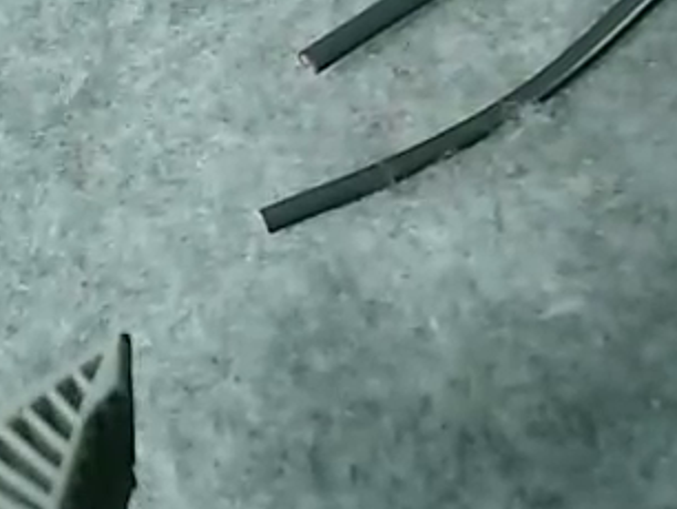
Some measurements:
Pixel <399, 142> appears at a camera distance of 18cm.
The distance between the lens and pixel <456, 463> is 16cm.
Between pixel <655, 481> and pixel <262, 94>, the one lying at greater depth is pixel <262, 94>.
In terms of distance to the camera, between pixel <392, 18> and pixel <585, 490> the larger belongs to pixel <392, 18>.
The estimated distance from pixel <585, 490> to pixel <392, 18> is 9cm.
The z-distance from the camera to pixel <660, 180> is 17cm.
